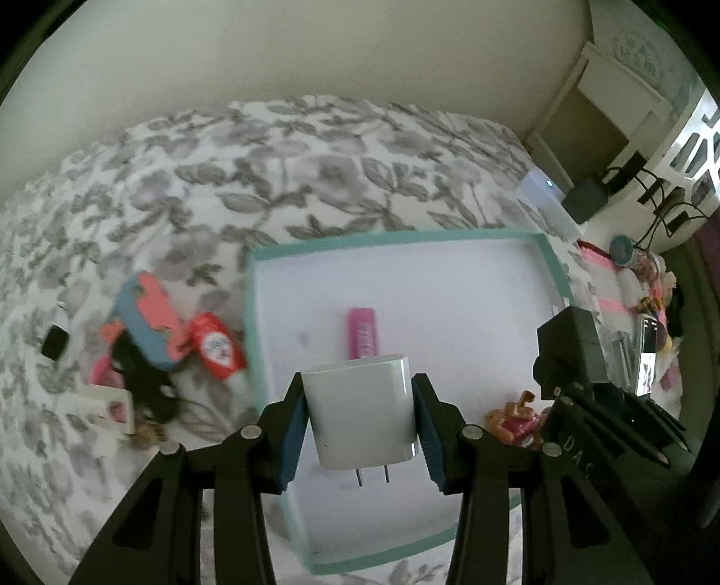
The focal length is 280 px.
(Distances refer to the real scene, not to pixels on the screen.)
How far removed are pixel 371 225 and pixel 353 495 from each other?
0.732 ft

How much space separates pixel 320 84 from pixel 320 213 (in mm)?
288

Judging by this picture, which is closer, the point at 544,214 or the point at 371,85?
the point at 544,214

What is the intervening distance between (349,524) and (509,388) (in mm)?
167

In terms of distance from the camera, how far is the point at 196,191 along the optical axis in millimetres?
239

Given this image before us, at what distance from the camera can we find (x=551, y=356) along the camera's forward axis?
0.441 feet

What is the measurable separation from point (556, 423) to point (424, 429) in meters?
0.06

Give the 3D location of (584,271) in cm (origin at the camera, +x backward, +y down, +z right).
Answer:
(-28.7, -3.5, 30.7)

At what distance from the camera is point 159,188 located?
0.23 metres

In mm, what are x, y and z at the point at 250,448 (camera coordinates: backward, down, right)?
(-68, 46, -32)

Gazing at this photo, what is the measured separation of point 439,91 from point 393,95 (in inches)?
3.26

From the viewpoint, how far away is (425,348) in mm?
205

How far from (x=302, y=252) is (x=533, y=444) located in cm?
23.2

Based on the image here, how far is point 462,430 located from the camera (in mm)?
79

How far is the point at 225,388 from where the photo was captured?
6.86 inches

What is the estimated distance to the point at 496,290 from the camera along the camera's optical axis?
239 mm

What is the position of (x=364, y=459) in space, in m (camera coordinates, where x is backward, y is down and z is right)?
(-0.096, 0.066, 0.002)

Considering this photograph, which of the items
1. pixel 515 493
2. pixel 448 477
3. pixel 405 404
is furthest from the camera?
pixel 515 493

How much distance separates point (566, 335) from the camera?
5.01 inches

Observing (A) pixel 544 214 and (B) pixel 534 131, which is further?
(B) pixel 534 131

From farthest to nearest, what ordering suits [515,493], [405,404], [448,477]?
[515,493], [405,404], [448,477]

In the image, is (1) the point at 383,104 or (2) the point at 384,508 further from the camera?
(1) the point at 383,104

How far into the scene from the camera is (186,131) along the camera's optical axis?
11.21 inches
